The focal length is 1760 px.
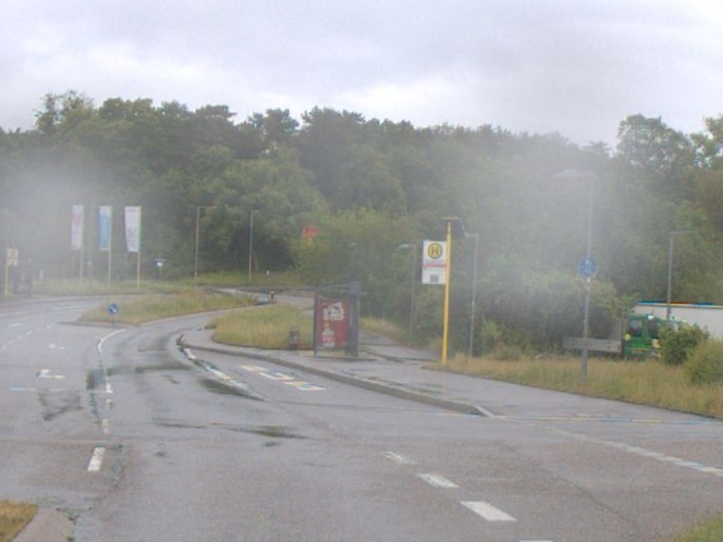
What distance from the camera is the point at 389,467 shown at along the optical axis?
64.6 ft

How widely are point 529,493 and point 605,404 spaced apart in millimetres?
16140

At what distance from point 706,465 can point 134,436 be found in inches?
316

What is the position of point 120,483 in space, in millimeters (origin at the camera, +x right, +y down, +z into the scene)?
(-2348, 1976, 17074)

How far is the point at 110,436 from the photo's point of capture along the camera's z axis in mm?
23497

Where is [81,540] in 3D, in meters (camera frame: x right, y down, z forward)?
(-1.99, 1.83, 12.48)

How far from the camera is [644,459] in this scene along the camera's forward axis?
20.3m

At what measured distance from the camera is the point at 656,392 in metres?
33.5

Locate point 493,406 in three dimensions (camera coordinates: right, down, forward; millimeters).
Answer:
(2363, 2312, 31267)

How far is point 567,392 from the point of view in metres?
36.4

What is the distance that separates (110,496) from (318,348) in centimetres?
4861

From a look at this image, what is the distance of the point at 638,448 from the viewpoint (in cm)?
2200

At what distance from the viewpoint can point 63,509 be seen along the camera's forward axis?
574 inches

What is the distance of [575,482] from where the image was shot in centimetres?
1786

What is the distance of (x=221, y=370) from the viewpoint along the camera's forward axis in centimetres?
5079
